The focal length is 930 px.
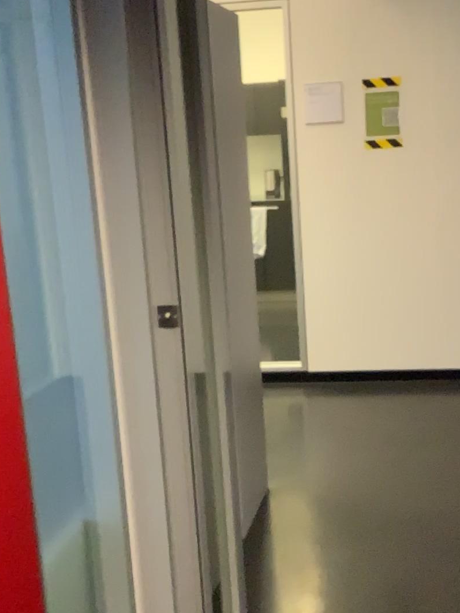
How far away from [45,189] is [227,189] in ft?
4.17

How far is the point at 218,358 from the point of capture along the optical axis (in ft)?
8.63

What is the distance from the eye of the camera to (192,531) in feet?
7.45

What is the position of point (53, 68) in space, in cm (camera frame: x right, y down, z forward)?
(-36, -49, 194)

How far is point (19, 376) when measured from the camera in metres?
2.07

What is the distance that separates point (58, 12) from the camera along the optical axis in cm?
192

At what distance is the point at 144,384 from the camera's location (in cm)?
212

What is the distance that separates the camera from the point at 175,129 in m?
2.10

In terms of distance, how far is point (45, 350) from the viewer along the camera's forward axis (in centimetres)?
208

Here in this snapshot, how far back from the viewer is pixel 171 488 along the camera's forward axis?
2.19 metres

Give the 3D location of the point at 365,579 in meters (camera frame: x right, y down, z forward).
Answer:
(0.44, 0.89, 3.00)

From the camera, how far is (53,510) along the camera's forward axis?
2123mm

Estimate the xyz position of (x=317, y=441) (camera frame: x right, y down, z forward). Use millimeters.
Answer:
(417, 637, 4369)
